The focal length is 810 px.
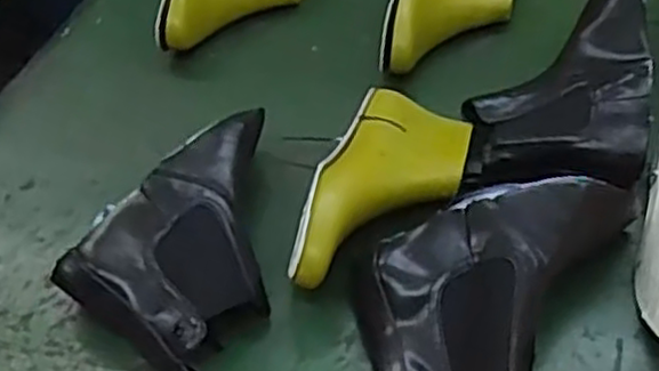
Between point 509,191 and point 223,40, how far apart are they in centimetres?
45.0

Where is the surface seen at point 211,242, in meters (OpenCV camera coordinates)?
(-0.091, 0.044, 0.632)

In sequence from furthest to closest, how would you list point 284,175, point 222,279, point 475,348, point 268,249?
point 284,175 > point 268,249 > point 222,279 > point 475,348

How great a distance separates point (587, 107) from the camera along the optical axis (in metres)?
0.70

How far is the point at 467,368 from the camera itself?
0.55 m

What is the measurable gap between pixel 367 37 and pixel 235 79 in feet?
0.52

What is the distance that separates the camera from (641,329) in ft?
1.99

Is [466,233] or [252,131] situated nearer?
[466,233]

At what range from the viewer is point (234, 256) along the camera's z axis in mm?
630

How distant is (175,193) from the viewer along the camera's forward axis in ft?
2.14

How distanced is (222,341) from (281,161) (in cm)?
21.0

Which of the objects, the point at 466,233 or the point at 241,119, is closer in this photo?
the point at 466,233

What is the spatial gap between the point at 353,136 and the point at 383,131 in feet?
0.09

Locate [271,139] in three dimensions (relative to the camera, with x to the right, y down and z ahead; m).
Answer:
(-0.057, -0.044, 0.794)

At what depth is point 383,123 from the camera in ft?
2.37

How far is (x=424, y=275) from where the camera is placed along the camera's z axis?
0.59 metres

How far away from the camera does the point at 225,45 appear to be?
921mm

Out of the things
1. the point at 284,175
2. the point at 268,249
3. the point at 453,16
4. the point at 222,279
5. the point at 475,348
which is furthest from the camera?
the point at 453,16

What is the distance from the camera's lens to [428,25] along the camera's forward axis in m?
0.84

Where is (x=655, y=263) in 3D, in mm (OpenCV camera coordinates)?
(243, 58, 603)

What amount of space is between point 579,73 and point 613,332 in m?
0.25

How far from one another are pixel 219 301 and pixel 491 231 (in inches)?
8.19

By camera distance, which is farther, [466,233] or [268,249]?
[268,249]
